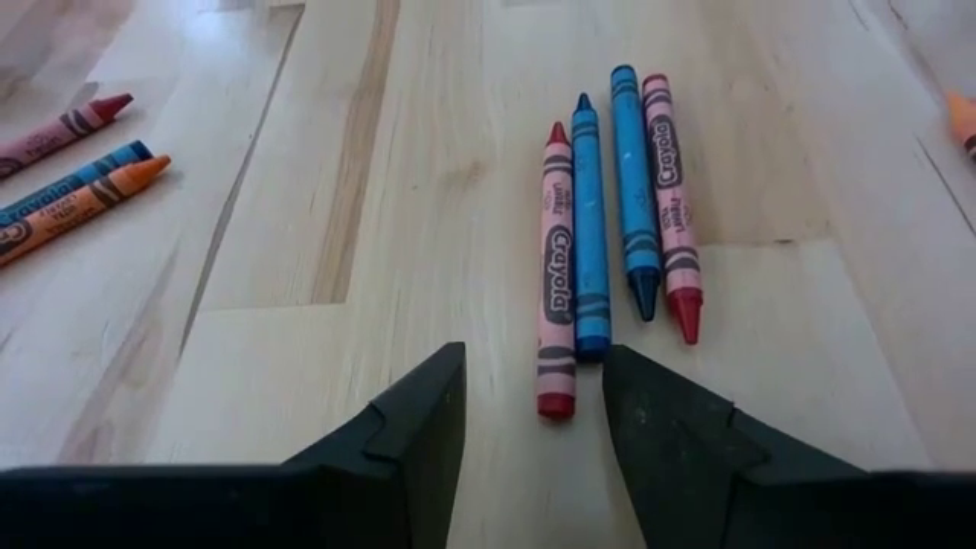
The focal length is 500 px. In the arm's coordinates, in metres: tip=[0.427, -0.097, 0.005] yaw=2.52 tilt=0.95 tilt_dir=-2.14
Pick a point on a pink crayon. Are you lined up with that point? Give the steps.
Pink crayon: pixel (557, 337)
Where the gripper would land if lowered straight down: (538, 370)
Offset right in the picture ≈ 0.005 m
Offset up in the picture ≈ 0.008 m
Picture right, in the arm's axes = (cos(yaw), sin(yaw)) = (cos(2.52), sin(2.52)) = (-0.813, 0.582)
Picture up, in the arm's axes = (-sin(yaw), cos(yaw)) = (-0.582, -0.813)
Move = offset right · picture right + offset up · picture up = 0.005 · (-0.813, 0.582) + 0.008 · (-0.582, -0.813) = (-0.009, -0.004) m
New position = tip + move = (0.427, -0.097) + (-0.009, -0.004) = (0.418, -0.101) m
Length of the move = √((-0.009)² + (-0.004)²) = 0.010 m
Lined up (within 0.02 m)? 0.010 < 0.02, so yes
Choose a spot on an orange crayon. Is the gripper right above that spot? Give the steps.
Orange crayon: pixel (69, 212)
Where the gripper would land if lowered straight down: (538, 370)
Offset right in the picture ≈ -0.146 m
Offset up in the picture ≈ 0.061 m
Picture right, in the arm's axes = (cos(yaw), sin(yaw)) = (cos(2.52), sin(2.52)) = (-0.813, 0.582)
Picture up, in the arm's axes = (-sin(yaw), cos(yaw)) = (-0.582, -0.813)
Move = offset right · picture right + offset up · picture up = -0.146 · (-0.813, 0.582) + 0.061 · (-0.582, -0.813) = (0.083, -0.135) m
New position = tip + move = (0.427, -0.097) + (0.083, -0.135) = (0.510, -0.232) m
Length of the move = √(0.083² + (-0.135)²) = 0.158 m
Lined up (within 0.02 m)? 0.158 ≥ 0.02, so no
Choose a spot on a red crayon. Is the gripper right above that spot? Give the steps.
Red crayon: pixel (80, 122)
Where the gripper would land if lowered straight down: (538, 370)
Offset right in the picture ≈ -0.163 m
Offset up in the picture ≈ 0.105 m
Picture right, in the arm's axes = (cos(yaw), sin(yaw)) = (cos(2.52), sin(2.52)) = (-0.813, 0.582)
Picture up, in the arm's axes = (-sin(yaw), cos(yaw)) = (-0.582, -0.813)
Move = offset right · picture right + offset up · picture up = -0.163 · (-0.813, 0.582) + 0.105 · (-0.582, -0.813) = (0.071, -0.180) m
New position = tip + move = (0.427, -0.097) + (0.071, -0.180) = (0.498, -0.277) m
Length of the move = √(0.071² + (-0.180)²) = 0.193 m
Lined up (within 0.02 m)? 0.193 ≥ 0.02, so no
